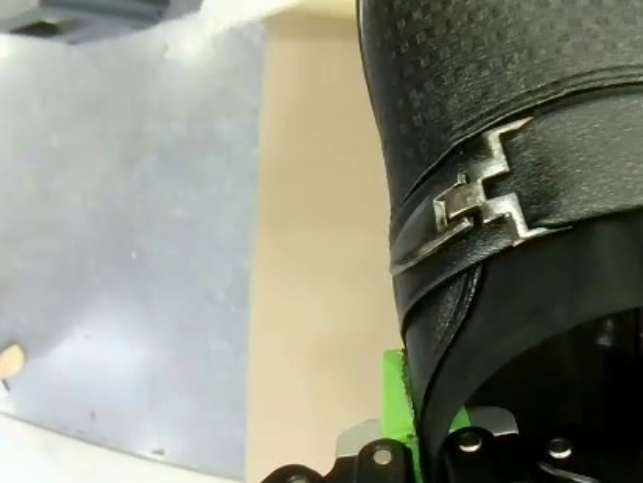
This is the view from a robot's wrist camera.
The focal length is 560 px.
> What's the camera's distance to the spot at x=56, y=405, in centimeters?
173.5 cm
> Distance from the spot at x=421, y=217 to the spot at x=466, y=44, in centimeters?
3.7 cm
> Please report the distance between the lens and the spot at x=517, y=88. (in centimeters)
10.0 cm
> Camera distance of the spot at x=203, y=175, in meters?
1.364 m
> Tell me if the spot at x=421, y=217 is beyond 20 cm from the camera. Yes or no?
No
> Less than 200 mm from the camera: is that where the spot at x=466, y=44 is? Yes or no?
Yes
